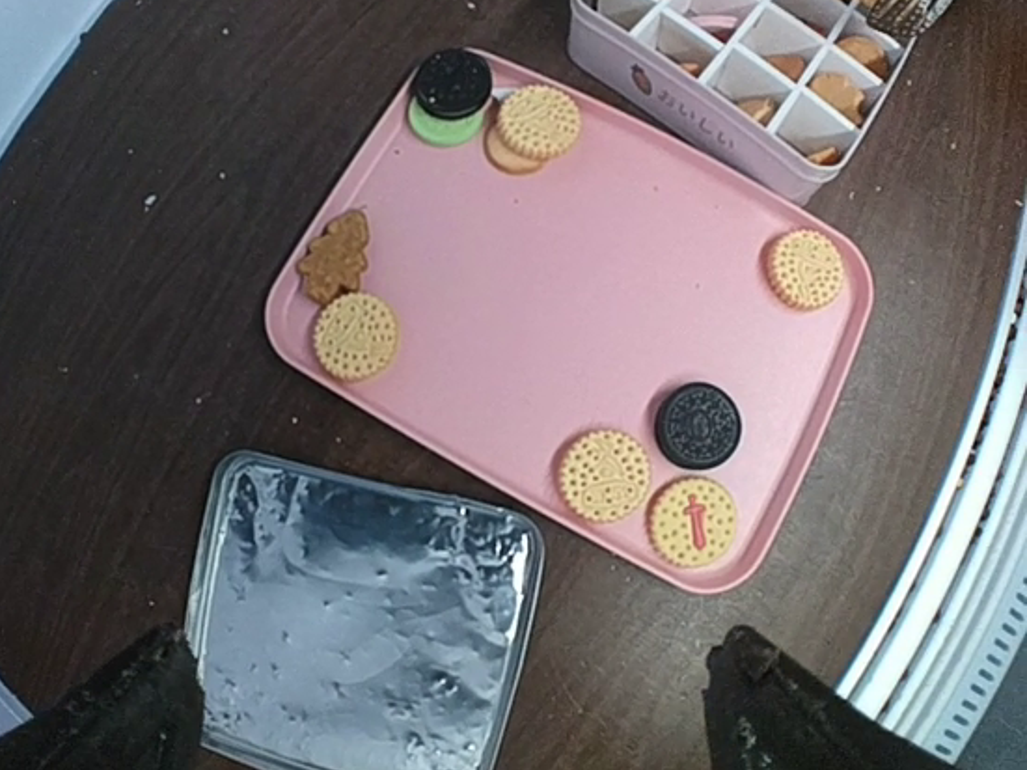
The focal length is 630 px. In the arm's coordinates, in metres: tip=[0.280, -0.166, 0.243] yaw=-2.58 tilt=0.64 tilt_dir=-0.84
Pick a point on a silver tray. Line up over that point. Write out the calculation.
Silver tray: pixel (366, 627)
Where the gripper would land: (508, 538)
Gap right in the picture ≈ -0.077 m
Gap up in the picture ≈ -0.052 m
Picture right, in the arm's axes = (cos(yaw), sin(yaw)) = (cos(-2.58), sin(-2.58)) = (-0.846, -0.533)
Picture up, in the arm's axes = (-sin(yaw), cos(yaw)) = (0.533, -0.846)
Move = gap right × picture right + gap up × picture up = -0.077 × (-0.846, -0.533) + (-0.052) × (0.533, -0.846) = (0.037, 0.085) m
Goal = tip + move = (0.280, -0.166) + (0.037, 0.085) = (0.317, -0.081) m
Distance to move = √(0.037² + 0.085²) = 0.093 m
Lined up before moving (within 0.02 m)? 0.093 ≥ 0.02, so no
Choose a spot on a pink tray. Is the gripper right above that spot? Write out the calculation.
Pink tray: pixel (580, 278)
Where the gripper would land: (508, 538)
Gap right in the picture ≈ 0.041 m
Gap up in the picture ≈ 0.138 m
Picture right, in the arm's axes = (cos(yaw), sin(yaw)) = (cos(-2.58), sin(-2.58)) = (-0.846, -0.533)
Picture up, in the arm's axes = (-sin(yaw), cos(yaw)) = (0.533, -0.846)
Move = gap right × picture right + gap up × picture up = 0.041 × (-0.846, -0.533) + 0.138 × (0.533, -0.846) = (0.039, -0.139) m
Goal = tip + move = (0.280, -0.166) + (0.039, -0.139) = (0.319, -0.305) m
Distance to move = √(0.039² + (-0.139)²) = 0.144 m
Lined up (within 0.02 m)? 0.144 ≥ 0.02, so no
